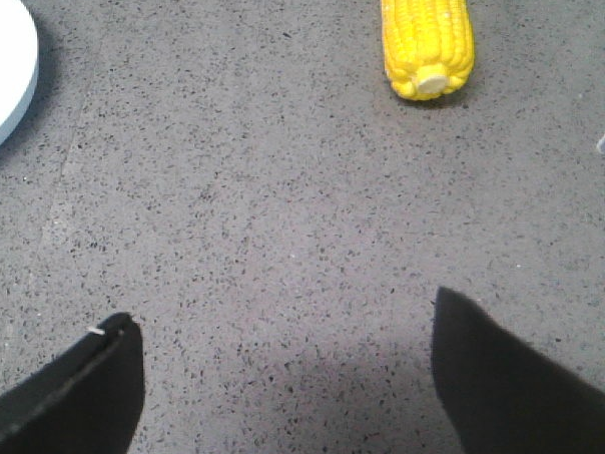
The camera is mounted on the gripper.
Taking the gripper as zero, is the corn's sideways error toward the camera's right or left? right
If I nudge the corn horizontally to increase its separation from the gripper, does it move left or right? right
